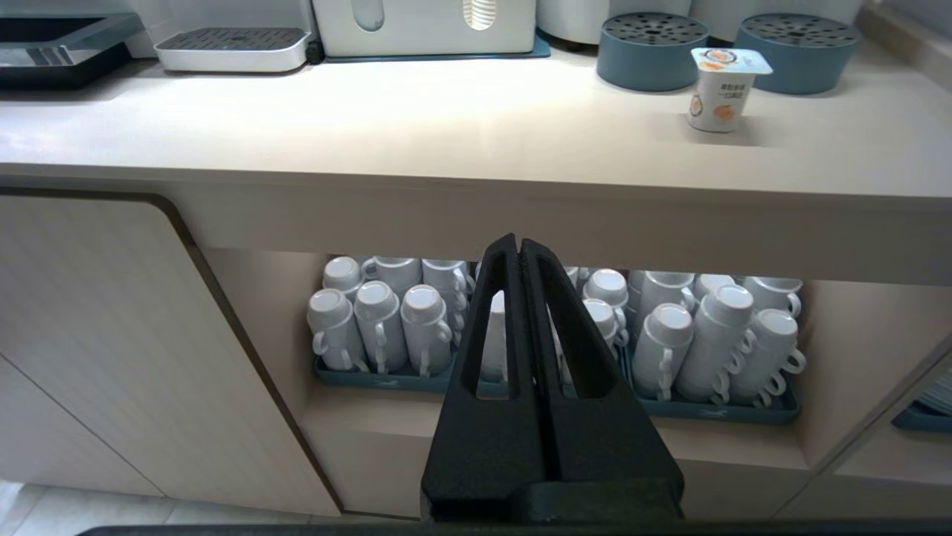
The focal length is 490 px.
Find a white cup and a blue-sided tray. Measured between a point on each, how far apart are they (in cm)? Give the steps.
White cup: at (428, 332), depth ~ 77.2 cm
Blue-sided tray: at (920, 419), depth ~ 75.3 cm
Gap in the image plane ~ 78.2 cm
Depth gap = 77.2 - 75.3 = 1.9 cm
Distance = sqrt(gap in the image plane**2 + depth gap**2) = sqrt(78.2**2 + 1.9**2) = 78.2 cm
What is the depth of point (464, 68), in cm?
60.5
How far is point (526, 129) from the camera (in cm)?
48.2
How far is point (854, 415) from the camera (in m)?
0.632
